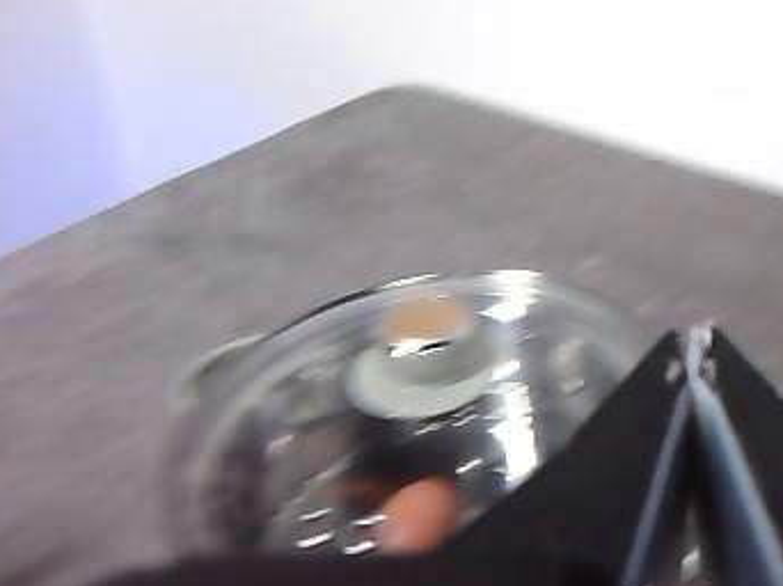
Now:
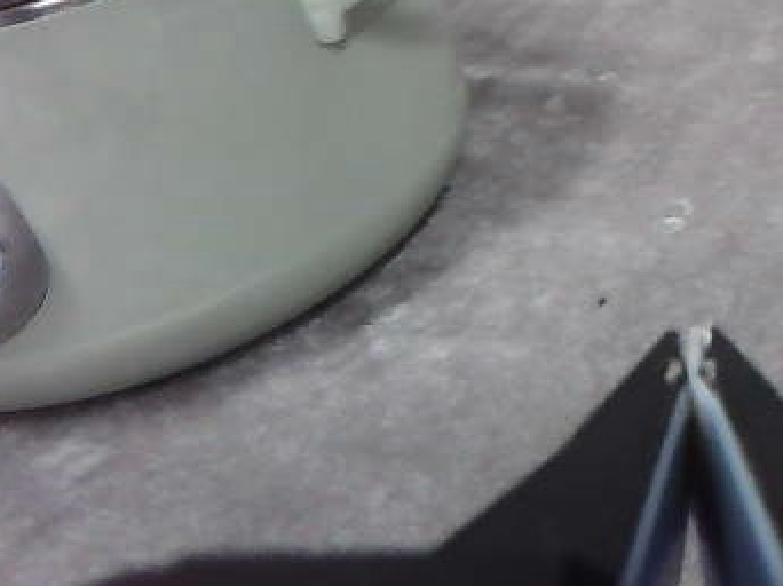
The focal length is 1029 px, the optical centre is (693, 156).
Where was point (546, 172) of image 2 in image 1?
out of view
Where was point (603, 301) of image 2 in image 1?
out of view
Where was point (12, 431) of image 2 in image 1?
out of view
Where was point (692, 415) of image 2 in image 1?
on the gripper
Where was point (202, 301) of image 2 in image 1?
out of view
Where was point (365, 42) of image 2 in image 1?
out of view
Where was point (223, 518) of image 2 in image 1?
out of view
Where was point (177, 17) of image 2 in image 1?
out of view
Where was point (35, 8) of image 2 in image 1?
out of view
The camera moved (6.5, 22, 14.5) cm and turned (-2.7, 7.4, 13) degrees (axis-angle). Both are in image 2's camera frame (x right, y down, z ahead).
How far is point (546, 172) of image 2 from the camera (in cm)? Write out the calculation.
In image 1: out of view, so can't triangulate
Depth by eye ≈ 42.2 cm
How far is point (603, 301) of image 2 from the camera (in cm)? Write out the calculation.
In image 1: out of view, so can't triangulate
Depth by eye ≈ 34.7 cm
